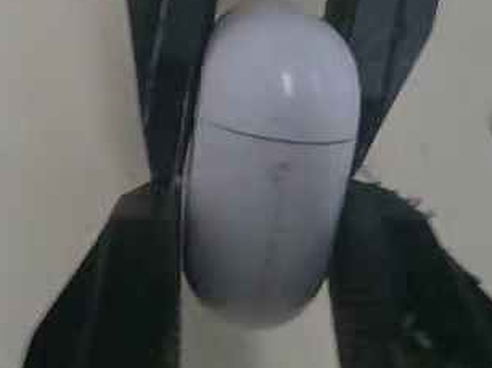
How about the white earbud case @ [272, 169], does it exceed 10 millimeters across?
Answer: yes
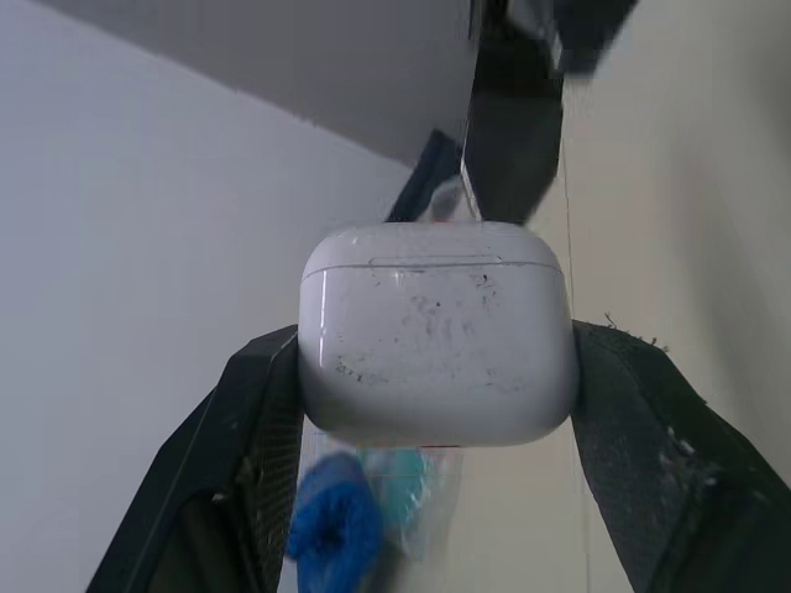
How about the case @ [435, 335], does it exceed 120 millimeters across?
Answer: no
